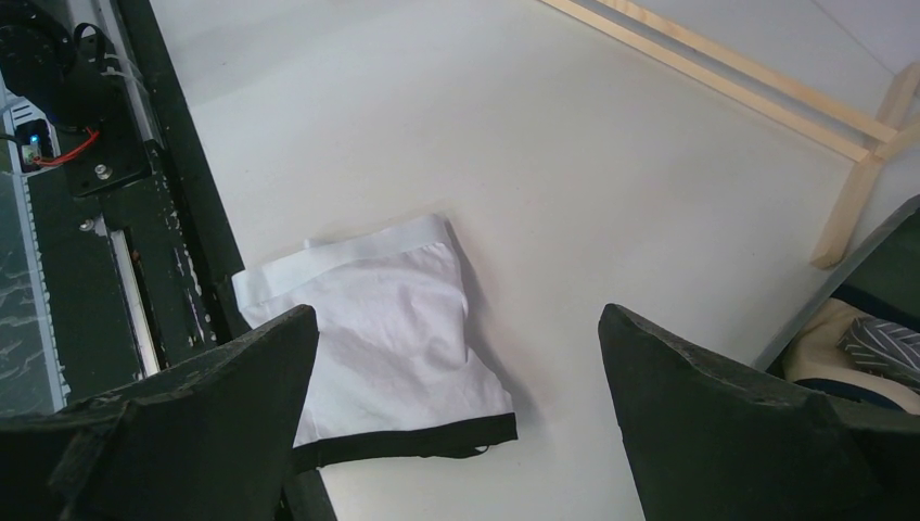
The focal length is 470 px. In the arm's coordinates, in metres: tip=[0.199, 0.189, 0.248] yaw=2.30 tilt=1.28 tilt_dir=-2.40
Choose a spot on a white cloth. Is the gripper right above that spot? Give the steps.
White cloth: pixel (400, 379)
Where the gripper would land: (468, 386)
Gap right in the image: about -0.048 m
Gap up in the image: about 0.007 m
Image right, in the arm's axes = (cos(yaw), sin(yaw)) = (cos(2.30), sin(2.30)) = (-0.666, 0.746)
Image up, in the arm's axes = (-sin(yaw), cos(yaw)) = (-0.746, -0.666)
Move = gap right * image right + gap up * image up = -0.048 * (-0.666, 0.746) + 0.007 * (-0.746, -0.666) = (0.027, -0.040) m
Goal = tip + move = (0.199, 0.189) + (0.027, -0.040) = (0.226, 0.149) m
Distance to move = sqrt(0.027^2 + (-0.040)^2) = 0.048 m
Lined up (within 0.02 m)? 0.048 >= 0.02, so no
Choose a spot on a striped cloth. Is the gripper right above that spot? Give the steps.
Striped cloth: pixel (880, 342)
Where the gripper would land: (468, 386)
Gap right in the image: about 0.297 m
Gap up in the image: about 0.029 m
Image right, in the arm's axes = (cos(yaw), sin(yaw)) = (cos(2.30), sin(2.30)) = (-0.666, 0.746)
Image up, in the arm's axes = (-sin(yaw), cos(yaw)) = (-0.746, -0.666)
Move = gap right * image right + gap up * image up = 0.297 * (-0.666, 0.746) + 0.029 * (-0.746, -0.666) = (-0.219, 0.202) m
Goal = tip + move = (0.199, 0.189) + (-0.219, 0.202) = (-0.020, 0.391) m
Distance to move = sqrt((-0.219)^2 + 0.202^2) = 0.298 m
Lined up (within 0.02 m)? 0.298 >= 0.02, so no
